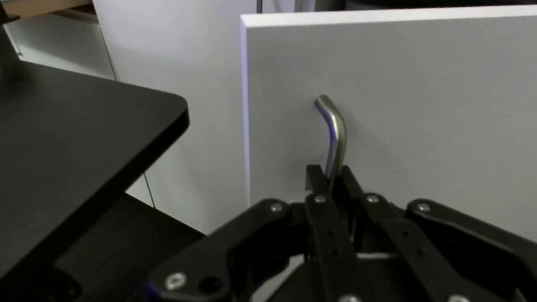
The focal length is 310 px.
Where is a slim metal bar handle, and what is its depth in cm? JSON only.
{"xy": [325, 105], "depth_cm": 14.7}
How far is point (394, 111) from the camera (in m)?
0.155
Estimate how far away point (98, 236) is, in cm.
109.9
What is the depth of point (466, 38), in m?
0.135
